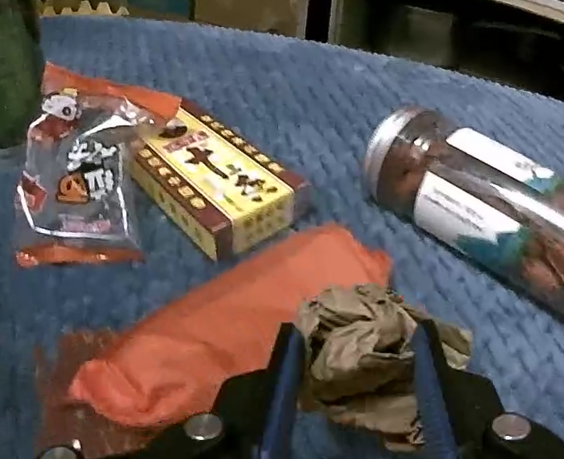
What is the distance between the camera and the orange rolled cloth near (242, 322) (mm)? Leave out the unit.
188

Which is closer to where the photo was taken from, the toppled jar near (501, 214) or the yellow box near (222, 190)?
toppled jar

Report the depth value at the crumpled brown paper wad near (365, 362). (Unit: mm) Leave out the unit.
108

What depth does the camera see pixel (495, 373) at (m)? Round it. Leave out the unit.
0.18

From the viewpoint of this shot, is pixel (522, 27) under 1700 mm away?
yes

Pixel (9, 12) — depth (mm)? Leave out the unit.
223

